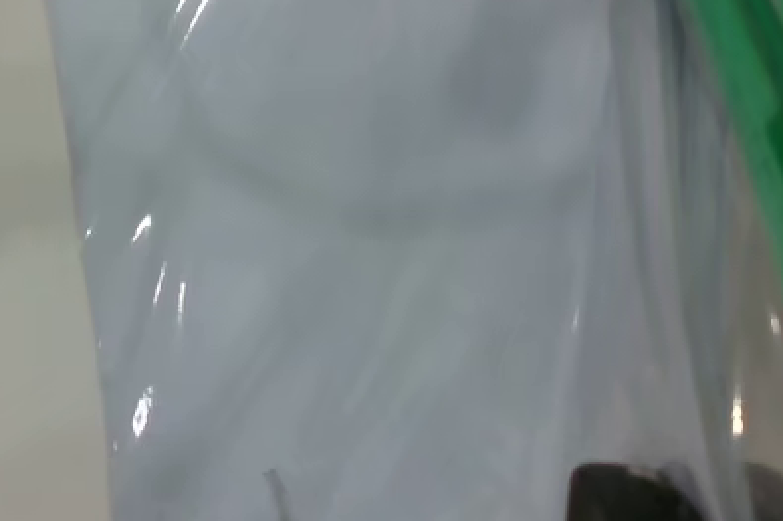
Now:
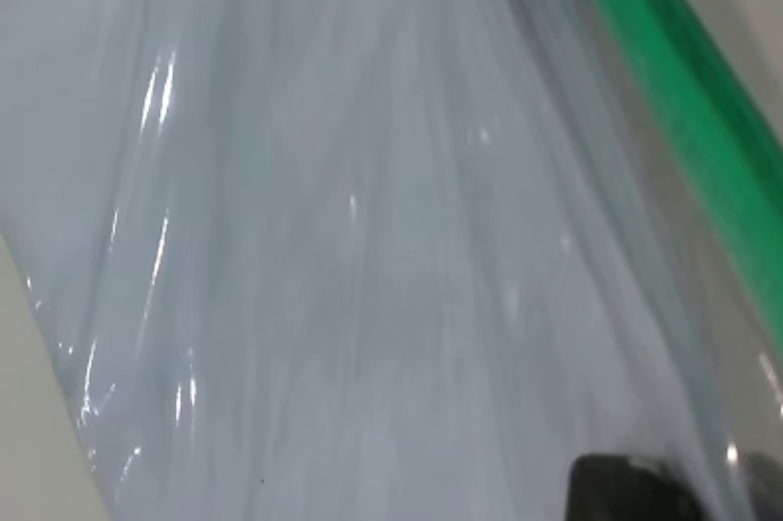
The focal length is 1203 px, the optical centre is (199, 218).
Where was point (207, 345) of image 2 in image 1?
[379, 295]
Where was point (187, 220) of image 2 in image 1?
[368, 146]
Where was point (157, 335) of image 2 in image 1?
[319, 274]
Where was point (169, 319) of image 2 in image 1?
[335, 258]
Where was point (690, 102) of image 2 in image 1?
out of view
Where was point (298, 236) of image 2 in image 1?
[507, 187]
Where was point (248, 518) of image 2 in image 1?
[413, 498]
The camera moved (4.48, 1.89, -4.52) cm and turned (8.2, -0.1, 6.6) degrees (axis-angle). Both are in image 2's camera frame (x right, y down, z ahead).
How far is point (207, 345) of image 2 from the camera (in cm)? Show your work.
Match in image 1: (379, 295)
Lens distortion: small
With the camera's turn undone = (379, 295) rotated by (-8.2, 0.1, -6.6) degrees = (402, 448)
Disparity in x = 402 - 207 = 195 px
Pixels from centre = 402 - 199 = 203 px
Depth = (focal length * move right - pixels from centre * move ahead) / disparity = (1203 * 4.48 - 203 * (-4.52)) / 195 = (5389.44 - (-917.56)) / 195 = 6307 / 195 = 32.3 cm
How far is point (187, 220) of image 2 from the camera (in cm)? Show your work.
Match in image 1: (368, 146)
Lens distortion: small
With the camera's turn undone = (368, 146) rotated by (-8.2, 0.1, -6.6) degrees = (371, 299)
Disparity in x = 371 - 187 = 184 px
Pixels from centre = 371 - 199 = 172 px
Depth = (focal length * move right - pixels from centre * move ahead) / disparity = (1203 * 4.48 - 172 * (-4.52)) / 184 = (5389.44 - (-777.44)) / 184 = 6166.88 / 184 = 33.5 cm
